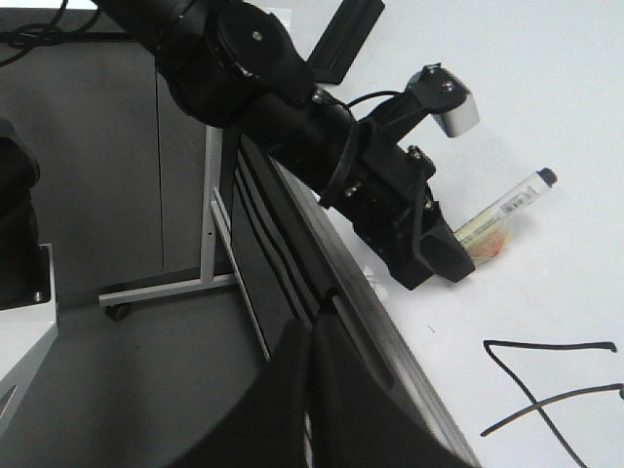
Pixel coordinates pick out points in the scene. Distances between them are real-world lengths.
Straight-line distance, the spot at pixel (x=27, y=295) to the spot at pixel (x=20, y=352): 5.3 cm.
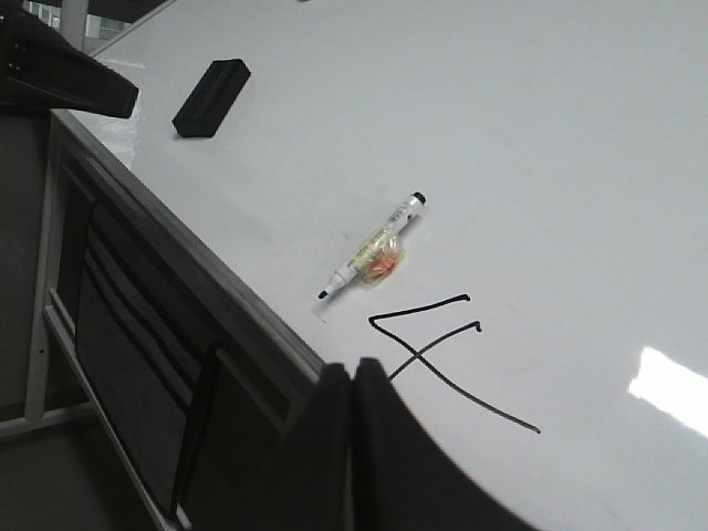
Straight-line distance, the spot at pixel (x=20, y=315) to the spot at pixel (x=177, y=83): 64.8 cm.
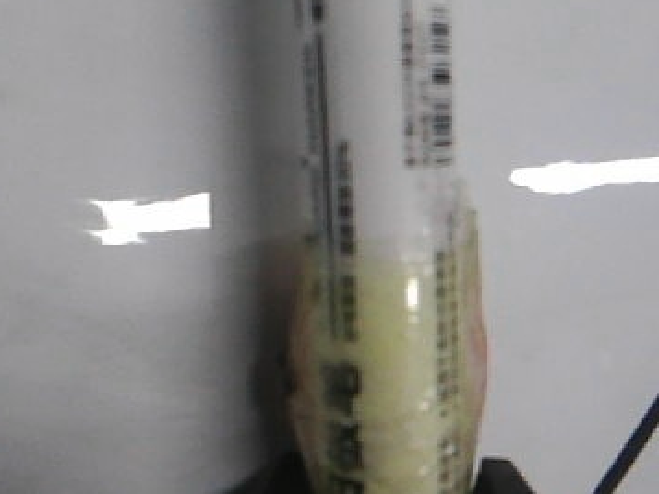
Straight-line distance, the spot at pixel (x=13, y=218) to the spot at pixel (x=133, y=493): 3.5 cm.
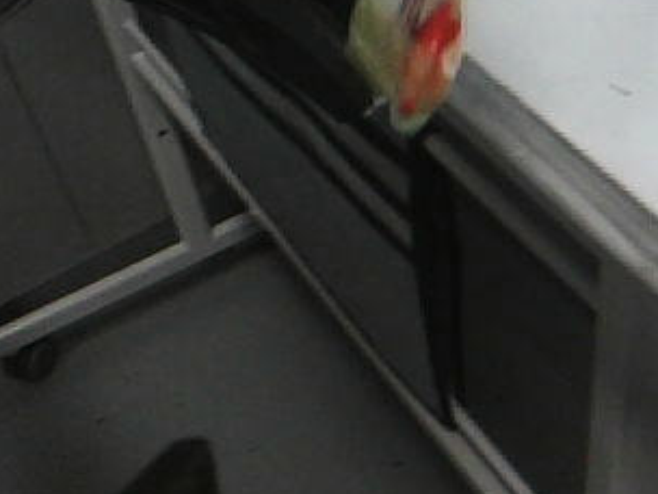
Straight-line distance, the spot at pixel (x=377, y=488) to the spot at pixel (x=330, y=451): 8.1 cm.
